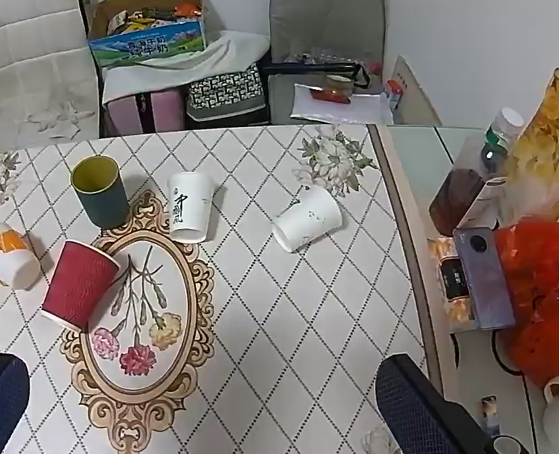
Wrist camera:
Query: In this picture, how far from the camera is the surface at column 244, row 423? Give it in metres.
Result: 0.500 metres.
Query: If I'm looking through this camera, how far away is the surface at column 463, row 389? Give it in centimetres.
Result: Close to 54.2 centimetres.
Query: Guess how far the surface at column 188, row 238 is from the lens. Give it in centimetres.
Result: Depth: 65.0 centimetres.
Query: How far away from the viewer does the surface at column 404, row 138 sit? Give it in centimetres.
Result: 85.2 centimetres, roughly.
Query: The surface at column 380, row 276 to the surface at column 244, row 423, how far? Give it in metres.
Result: Close to 0.305 metres.
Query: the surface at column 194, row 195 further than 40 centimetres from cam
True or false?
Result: true
